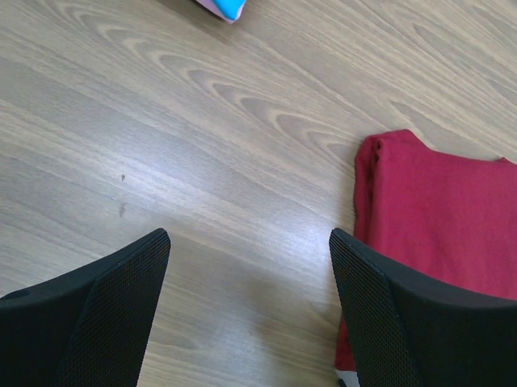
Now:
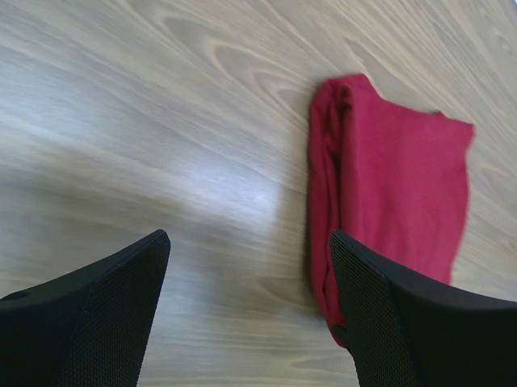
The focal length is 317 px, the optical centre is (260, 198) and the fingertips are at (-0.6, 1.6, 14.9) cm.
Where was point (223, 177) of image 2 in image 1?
[280, 211]
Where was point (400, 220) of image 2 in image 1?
[453, 261]
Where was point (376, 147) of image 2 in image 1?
[422, 191]
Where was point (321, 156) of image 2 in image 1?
[363, 198]
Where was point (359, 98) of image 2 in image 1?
[397, 150]
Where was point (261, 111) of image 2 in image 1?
[313, 161]
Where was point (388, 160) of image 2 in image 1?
[439, 205]
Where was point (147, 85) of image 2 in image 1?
[226, 144]
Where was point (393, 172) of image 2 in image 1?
[446, 216]
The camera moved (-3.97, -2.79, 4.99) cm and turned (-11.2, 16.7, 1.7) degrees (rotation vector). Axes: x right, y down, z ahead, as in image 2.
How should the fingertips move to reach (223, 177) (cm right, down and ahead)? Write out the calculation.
Match in image 1: (280, 211)
Lens distortion: small
Corrected for the turn = (280, 211) rotated by (11.2, -16.7, -1.7) degrees = (185, 149)
Disparity in x = 185 - 223 = -38 px
Pixels from centre = 185 - 260 = -75 px
Depth = (focal length × move right - pixels from centre × move ahead) / disparity = (317 × (-3.97) - (-75) × 4.99) / (-38) = (-1258.49 - (-374.25)) / (-38) = -884.24 / (-38) = 23.3 cm
Right of the camera = (x - centre x) × depth / focal length = (223 - 260) × 23.3 / 317 = -2.7 cm
Down from the camera = (y - centre y) × depth / focal length = (177 - 198) × 23.3 / 317 = -1.5 cm
From the fingertips = (right, down, depth) - fingertips = (-2.7, -1.5, 23.3) - (-0.6, 1.6, 14.9) = (-2.1, -3.1, 8.4) cm
Would closing now pinch that exact spot? no
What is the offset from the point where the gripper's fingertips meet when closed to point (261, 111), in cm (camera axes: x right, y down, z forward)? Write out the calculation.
Match in image 1: (313, 161)
Lens distortion: small
Corrected for the turn = (313, 161) rotated by (11.2, -16.7, -1.7) degrees = (218, 96)
Disparity in x = 218 - 261 = -43 px
Pixels from centre = 218 - 260 = -42 px
Depth = (focal length × move right - pixels from centre × move ahead) / disparity = (317 × (-3.97) - (-42) × 4.99) / (-43) = (-1258.49 - (-209.58)) / (-43) = -1048.91 / (-43) = 24.4 cm
Right of the camera = (x - centre x) × depth / focal length = (261 - 260) × 24.4 / 317 = 0.1 cm
Down from the camera = (y - centre y) × depth / focal length = (111 - 198) × 24.4 / 317 = -6.7 cm
From the fingertips = (right, down, depth) - fingertips = (0.1, -6.7, 24.4) - (-0.6, 1.6, 14.9) = (0.7, -8.3, 9.5) cm
Would closing now pinch that exact spot? no
